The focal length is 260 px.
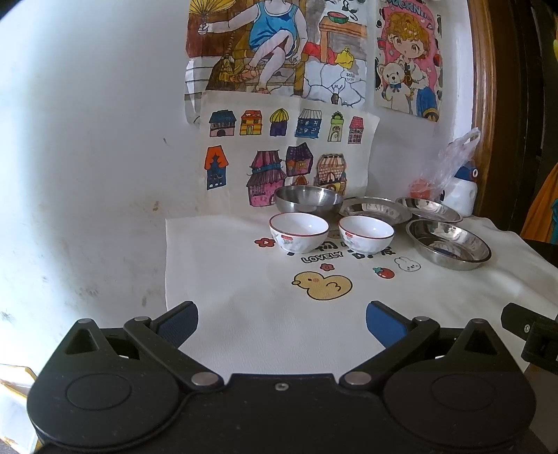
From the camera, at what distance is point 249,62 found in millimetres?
399

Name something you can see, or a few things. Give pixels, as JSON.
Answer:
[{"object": "steel bowl", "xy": [309, 199]}]

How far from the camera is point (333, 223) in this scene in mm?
492

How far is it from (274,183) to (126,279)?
38.2 cm

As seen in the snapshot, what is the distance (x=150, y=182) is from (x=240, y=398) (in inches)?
18.55

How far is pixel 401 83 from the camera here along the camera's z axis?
51.4cm

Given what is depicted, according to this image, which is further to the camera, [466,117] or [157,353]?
[466,117]

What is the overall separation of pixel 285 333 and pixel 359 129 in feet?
1.575

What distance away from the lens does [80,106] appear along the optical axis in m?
0.318

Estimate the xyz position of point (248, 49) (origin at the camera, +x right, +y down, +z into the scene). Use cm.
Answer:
(-6.1, -35.5, 38.4)

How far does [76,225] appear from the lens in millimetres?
407

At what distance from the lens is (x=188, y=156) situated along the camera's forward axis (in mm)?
439

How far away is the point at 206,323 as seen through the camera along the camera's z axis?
0.243 m

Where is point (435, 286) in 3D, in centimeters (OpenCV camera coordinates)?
(21.5, 6.3, 31.6)

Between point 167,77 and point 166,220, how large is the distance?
0.267 meters

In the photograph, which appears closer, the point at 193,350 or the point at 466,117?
the point at 193,350

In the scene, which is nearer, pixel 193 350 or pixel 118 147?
pixel 193 350

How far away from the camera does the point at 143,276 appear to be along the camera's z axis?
505 mm
